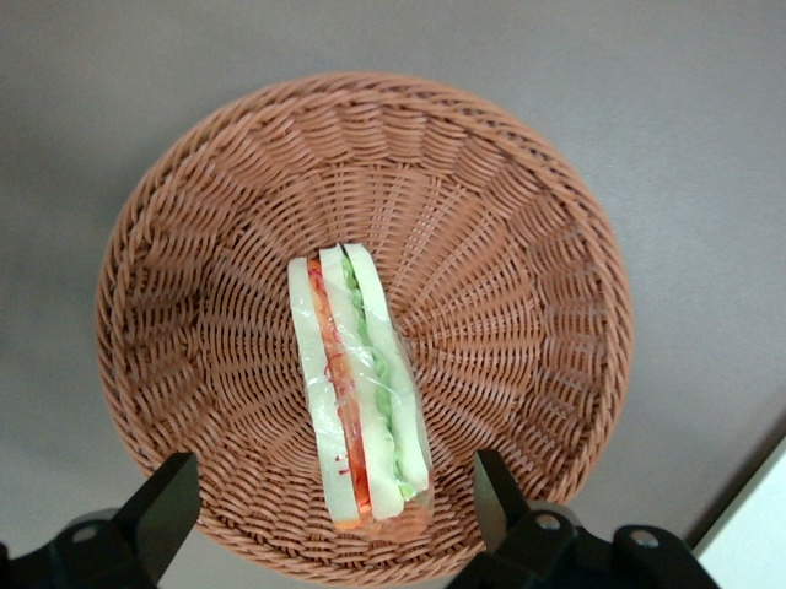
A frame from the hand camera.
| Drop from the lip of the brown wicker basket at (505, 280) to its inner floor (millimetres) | 44 |
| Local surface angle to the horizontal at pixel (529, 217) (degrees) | 61 |
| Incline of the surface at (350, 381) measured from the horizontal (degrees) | 53 |
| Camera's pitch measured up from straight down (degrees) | 13 |
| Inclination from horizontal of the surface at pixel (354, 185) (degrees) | 0 |
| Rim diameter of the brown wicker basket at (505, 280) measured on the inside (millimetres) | 272 |
